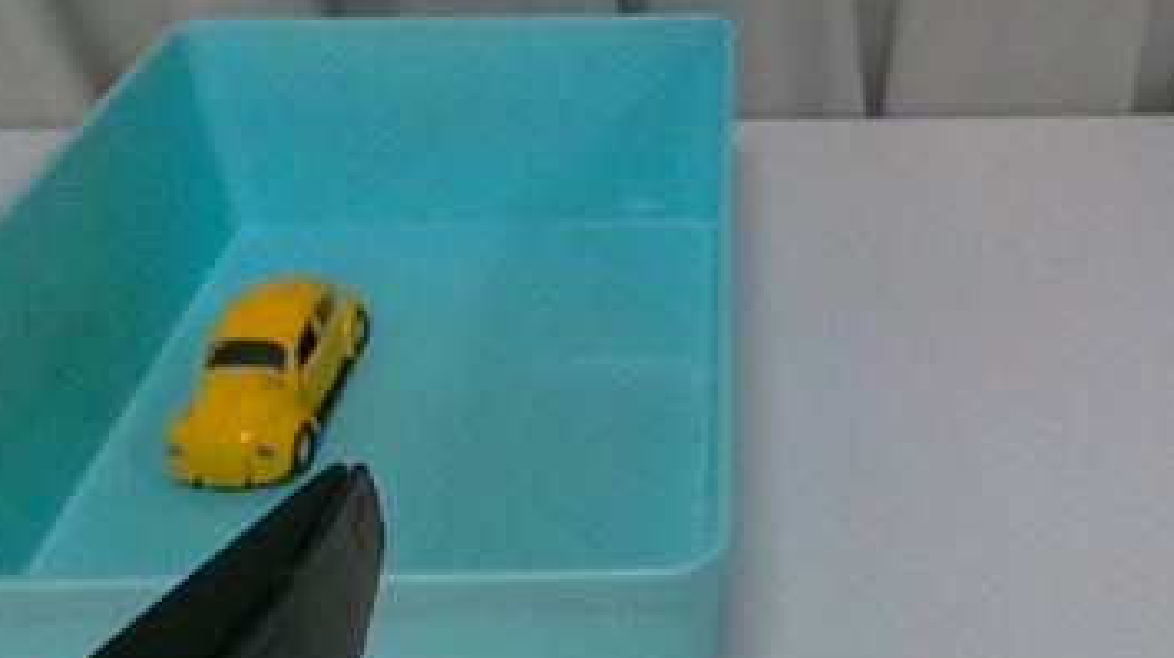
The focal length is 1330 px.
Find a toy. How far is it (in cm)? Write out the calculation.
Position in the image: (289, 335)
Opposite edges: (221, 483), (314, 278)
Size in pixels = sqrt((314 - 221)^2 + (483 - 278)^2) = 225 px
Actual size ≈ 8.1 cm
Distance from the camera = focal length * actual size / size in pixels = 1330 * 8.1 / 225 = 47.9 cm
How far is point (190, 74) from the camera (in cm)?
55.7
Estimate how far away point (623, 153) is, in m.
0.581
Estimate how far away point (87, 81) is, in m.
0.649
